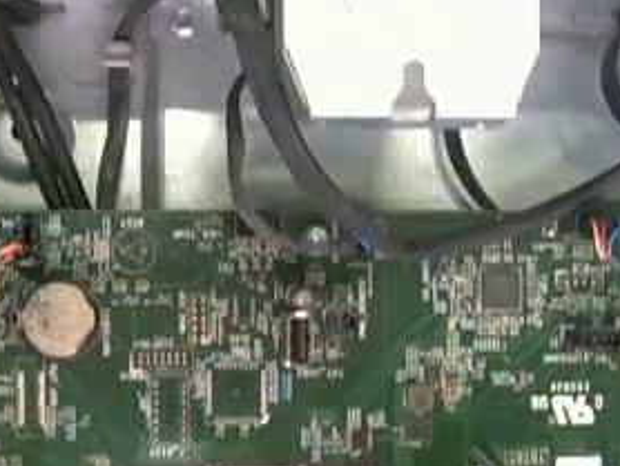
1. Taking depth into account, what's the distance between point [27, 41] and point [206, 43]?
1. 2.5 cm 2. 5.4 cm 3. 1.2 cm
2.
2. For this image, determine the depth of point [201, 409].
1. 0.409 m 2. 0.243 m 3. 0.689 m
2.
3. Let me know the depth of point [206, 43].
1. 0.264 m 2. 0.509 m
1.
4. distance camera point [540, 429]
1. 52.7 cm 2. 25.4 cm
2.
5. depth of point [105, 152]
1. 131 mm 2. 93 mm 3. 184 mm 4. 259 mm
4.
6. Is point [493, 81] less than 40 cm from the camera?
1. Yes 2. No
1.
